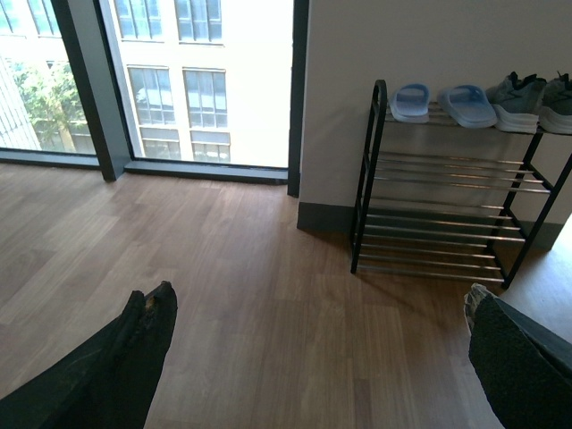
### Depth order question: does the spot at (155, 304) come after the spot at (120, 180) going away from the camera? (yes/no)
No

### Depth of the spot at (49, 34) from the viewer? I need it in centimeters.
151.1

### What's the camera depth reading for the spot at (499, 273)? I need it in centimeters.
106.8

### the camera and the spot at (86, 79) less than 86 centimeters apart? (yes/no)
No

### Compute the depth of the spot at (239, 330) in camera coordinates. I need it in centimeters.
88.5

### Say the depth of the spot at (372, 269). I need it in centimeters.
107.1

